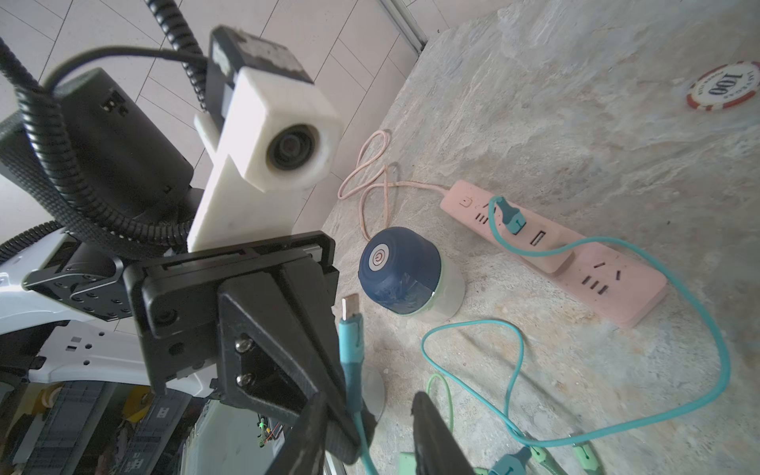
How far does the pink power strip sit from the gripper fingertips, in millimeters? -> Close to 222 mm.
